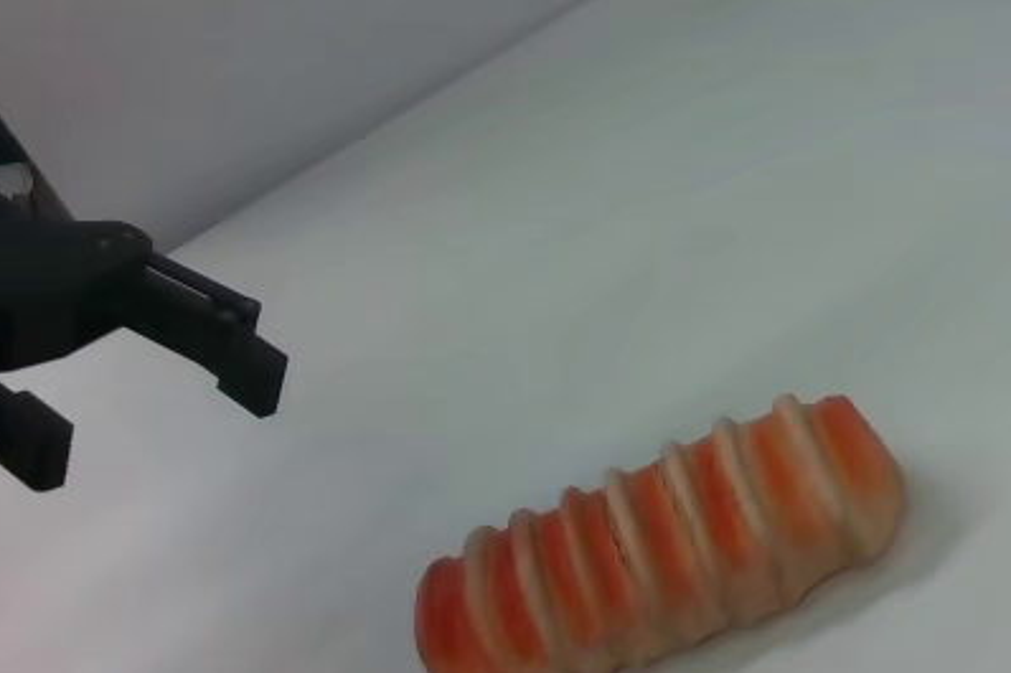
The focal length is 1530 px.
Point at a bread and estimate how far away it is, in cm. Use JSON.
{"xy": [669, 544], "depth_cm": 42.1}
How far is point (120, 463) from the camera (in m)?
0.675
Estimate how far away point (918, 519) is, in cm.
43.9
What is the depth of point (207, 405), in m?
0.690
